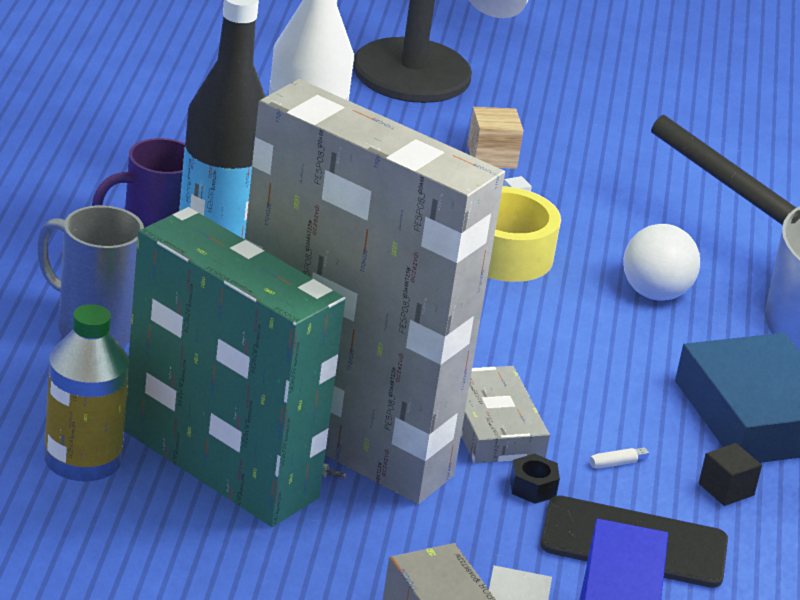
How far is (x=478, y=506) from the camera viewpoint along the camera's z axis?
2088 mm

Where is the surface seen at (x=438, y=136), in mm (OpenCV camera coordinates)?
(41, -172, 2609)

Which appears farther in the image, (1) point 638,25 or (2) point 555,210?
(1) point 638,25

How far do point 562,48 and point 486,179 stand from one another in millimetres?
904

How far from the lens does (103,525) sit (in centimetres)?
200.7

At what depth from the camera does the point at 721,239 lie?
8.213 ft

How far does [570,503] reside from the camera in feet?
6.869

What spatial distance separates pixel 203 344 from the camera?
200.2cm

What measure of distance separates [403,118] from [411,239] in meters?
0.683

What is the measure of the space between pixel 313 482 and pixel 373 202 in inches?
9.74

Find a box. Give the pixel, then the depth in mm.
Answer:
(501, 418), 2153 mm

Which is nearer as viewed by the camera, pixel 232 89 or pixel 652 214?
pixel 232 89

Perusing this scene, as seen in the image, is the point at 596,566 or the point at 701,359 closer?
the point at 596,566

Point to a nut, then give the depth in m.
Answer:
[534, 478], 2.096 m

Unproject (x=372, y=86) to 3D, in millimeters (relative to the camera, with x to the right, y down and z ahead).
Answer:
(-30, -230, 2670)

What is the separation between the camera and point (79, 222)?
2203 millimetres

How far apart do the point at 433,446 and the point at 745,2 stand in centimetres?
110.5

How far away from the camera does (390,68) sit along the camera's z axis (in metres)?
2.693

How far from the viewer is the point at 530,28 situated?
2.846 meters
